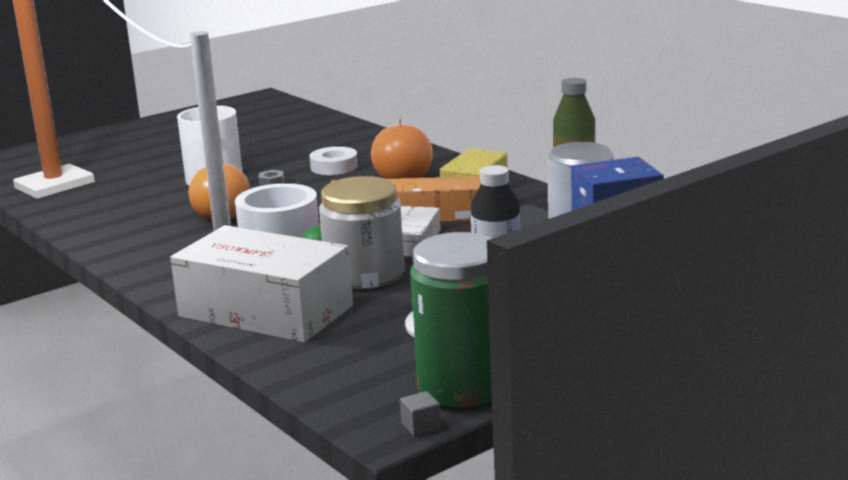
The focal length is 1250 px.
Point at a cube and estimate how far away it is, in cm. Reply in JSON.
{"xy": [420, 413], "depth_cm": 105.9}
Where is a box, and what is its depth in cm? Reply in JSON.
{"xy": [263, 282], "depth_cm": 123.8}
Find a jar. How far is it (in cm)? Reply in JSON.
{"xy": [365, 228], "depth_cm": 131.7}
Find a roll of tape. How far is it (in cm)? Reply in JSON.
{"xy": [278, 218], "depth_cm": 145.9}
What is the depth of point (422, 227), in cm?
143.7
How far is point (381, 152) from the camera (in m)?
1.634
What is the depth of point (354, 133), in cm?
188.9
